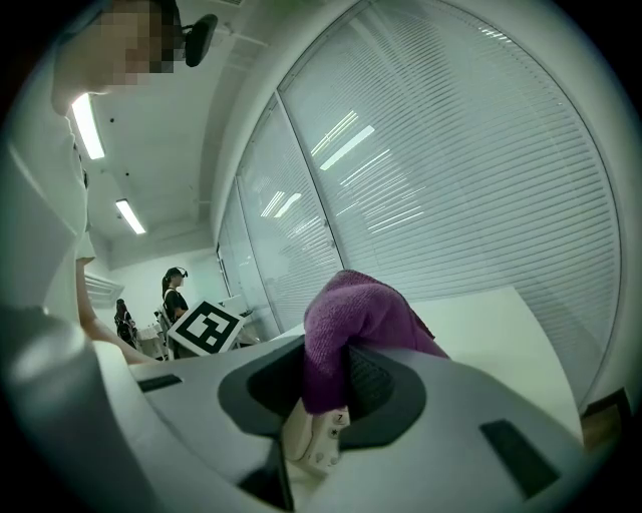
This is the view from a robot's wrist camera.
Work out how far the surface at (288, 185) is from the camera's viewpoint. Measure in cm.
90.3 centimeters
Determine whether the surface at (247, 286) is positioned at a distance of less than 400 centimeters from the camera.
yes
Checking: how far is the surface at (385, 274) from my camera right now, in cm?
59.1 centimeters
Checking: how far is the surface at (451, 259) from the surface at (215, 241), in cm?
455.5 centimeters
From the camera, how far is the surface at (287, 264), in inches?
43.1 inches
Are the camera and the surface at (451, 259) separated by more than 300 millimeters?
yes
